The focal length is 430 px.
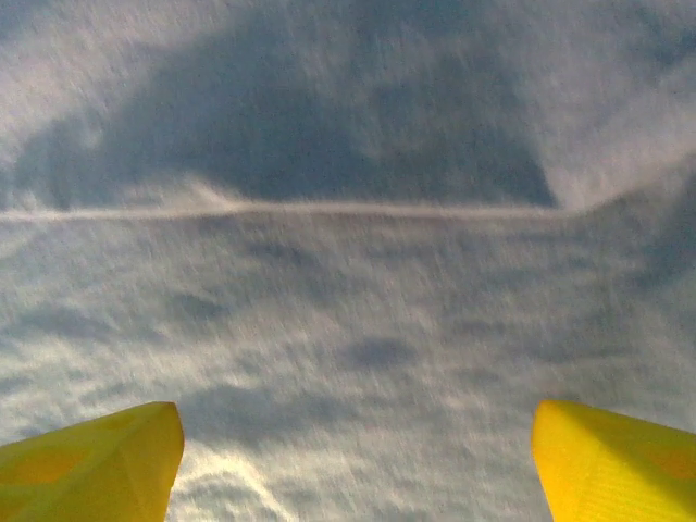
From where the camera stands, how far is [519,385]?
0.102m

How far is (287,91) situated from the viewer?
9.3 cm

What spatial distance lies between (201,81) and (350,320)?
0.066m

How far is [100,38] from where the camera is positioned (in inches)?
3.86

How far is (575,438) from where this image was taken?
77mm

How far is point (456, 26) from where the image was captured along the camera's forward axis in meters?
0.084

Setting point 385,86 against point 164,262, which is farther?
point 164,262

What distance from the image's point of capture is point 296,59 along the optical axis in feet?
0.300

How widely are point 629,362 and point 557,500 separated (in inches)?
1.38

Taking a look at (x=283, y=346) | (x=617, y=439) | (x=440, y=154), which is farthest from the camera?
(x=283, y=346)

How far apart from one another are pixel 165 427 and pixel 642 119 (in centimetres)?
11.4

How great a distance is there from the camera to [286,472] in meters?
0.122

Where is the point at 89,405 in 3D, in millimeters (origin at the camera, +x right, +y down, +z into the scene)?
(-80, 43, 130)

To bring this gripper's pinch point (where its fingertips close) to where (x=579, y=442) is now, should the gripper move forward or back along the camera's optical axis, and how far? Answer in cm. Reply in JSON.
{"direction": "back", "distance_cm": 1.7}

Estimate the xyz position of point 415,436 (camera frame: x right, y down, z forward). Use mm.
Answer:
(17, 45, 111)

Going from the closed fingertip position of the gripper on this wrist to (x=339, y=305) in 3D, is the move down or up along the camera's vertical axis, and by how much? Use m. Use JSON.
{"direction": "up", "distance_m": 0.025}

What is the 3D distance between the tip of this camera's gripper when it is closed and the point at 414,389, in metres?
0.021

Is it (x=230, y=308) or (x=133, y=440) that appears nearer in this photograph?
(x=133, y=440)

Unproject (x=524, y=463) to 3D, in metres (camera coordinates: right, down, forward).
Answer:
(0.044, 0.050, 0.107)

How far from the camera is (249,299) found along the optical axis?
0.109m

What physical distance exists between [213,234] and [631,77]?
0.096m

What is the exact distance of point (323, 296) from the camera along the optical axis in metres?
0.105

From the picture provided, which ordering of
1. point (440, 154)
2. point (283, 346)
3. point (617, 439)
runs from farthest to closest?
point (283, 346)
point (440, 154)
point (617, 439)

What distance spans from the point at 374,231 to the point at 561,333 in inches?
1.92

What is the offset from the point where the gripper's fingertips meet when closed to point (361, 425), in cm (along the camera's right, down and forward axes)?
(0.2, 0.8, 2.0)

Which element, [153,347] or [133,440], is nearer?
[133,440]

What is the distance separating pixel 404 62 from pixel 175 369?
9.9cm
